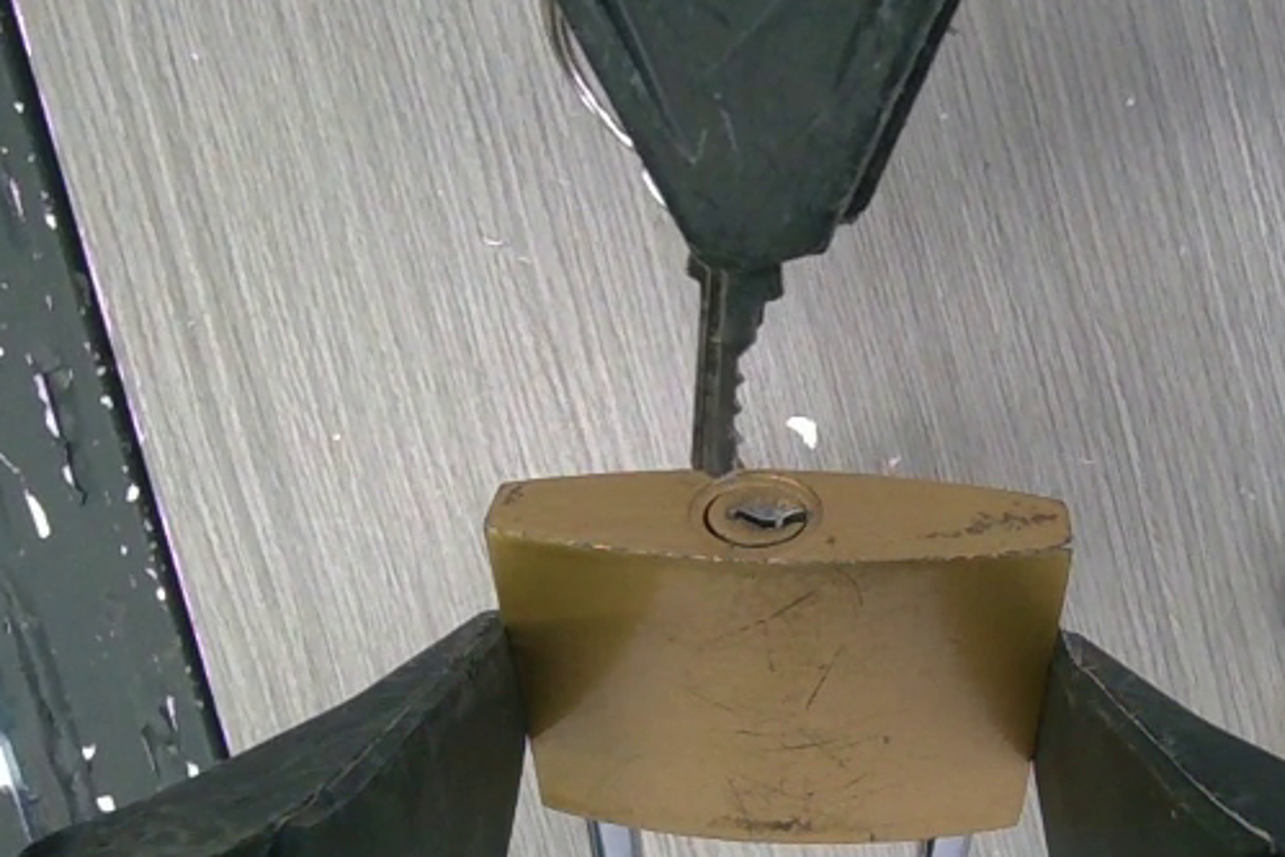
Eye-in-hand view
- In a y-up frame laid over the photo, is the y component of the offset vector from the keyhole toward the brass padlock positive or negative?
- negative
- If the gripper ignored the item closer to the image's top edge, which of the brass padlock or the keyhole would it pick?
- the brass padlock
